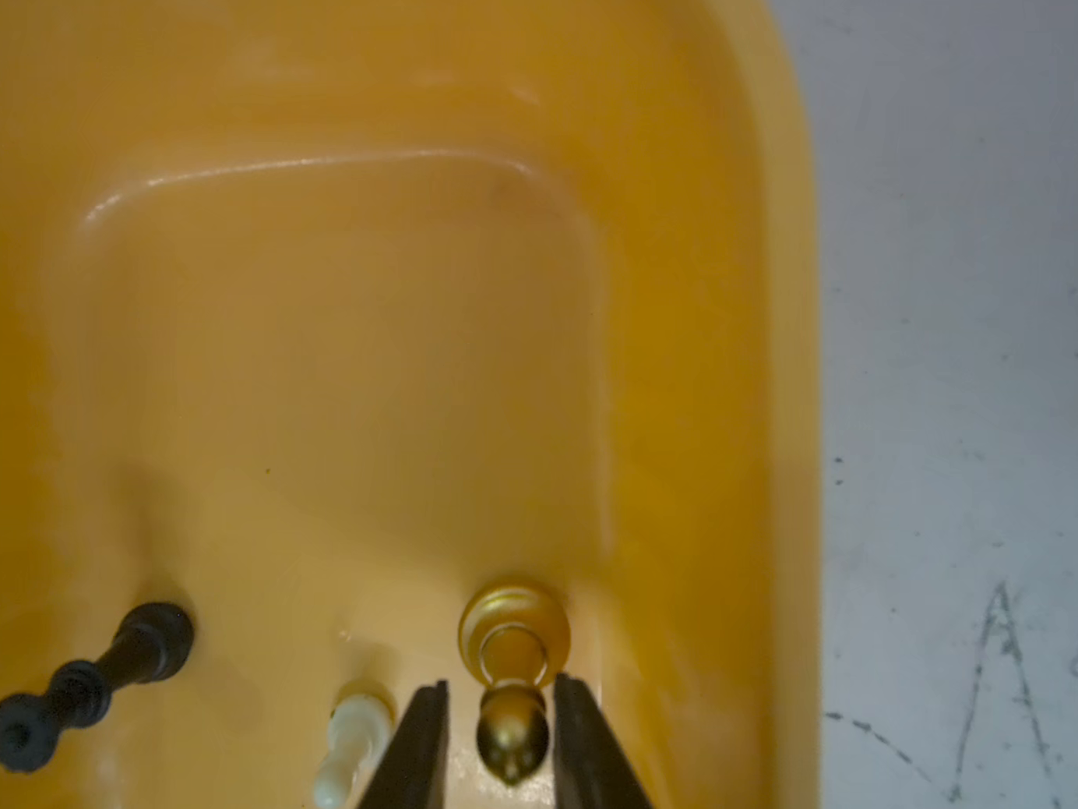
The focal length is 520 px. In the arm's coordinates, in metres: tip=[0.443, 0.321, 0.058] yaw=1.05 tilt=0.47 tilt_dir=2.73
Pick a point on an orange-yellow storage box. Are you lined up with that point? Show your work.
Orange-yellow storage box: at (320, 320)
Going straight down, the gripper lands at: (495, 711)
Offset right in the picture ≈ -0.044 m
Offset up in the picture ≈ 0.071 m
Picture right, in the arm's axes = (cos(yaw), sin(yaw)) = (cos(1.05), sin(1.05)) = (0.498, 0.867)
Picture up, in the arm's axes = (-sin(yaw), cos(yaw)) = (-0.867, 0.498)
Move = offset right * picture right + offset up * picture up = -0.044 * (0.498, 0.867) + 0.071 * (-0.867, 0.498) = (-0.083, -0.003) m
Target = tip + move = (0.443, 0.321) + (-0.083, -0.003) = (0.360, 0.318) m
Length of the move = sqrt((-0.083)^2 + (-0.003)^2) = 0.083 m
Lined up (within 0.02 m)? 0.083 >= 0.02, so no
